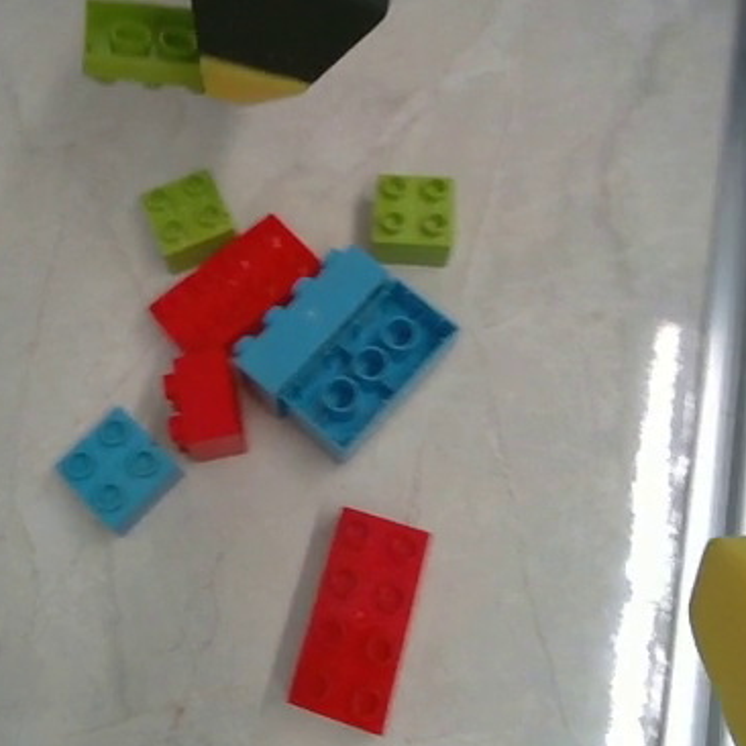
For this image, determine the depth of the light blue brick located at (300, 329). Use meters.
Answer: 0.287
Is the gripper more to the left than the red lego located at (349, 659) is? True or false?
Answer: true
Looking down the gripper's axis, how far ahead of the tips is the small blue brick located at (119, 469) (meters)?
Answer: 0.156
